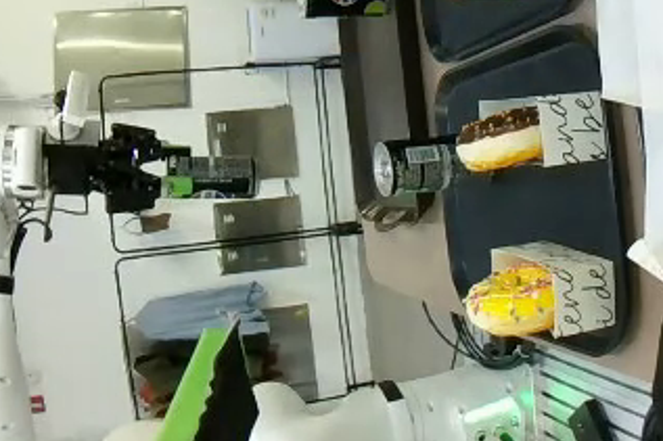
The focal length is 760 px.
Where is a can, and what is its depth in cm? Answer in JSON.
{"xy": [406, 164], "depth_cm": 71.2}
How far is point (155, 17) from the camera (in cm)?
424.2
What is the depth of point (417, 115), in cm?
92.7
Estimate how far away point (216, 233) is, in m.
4.580
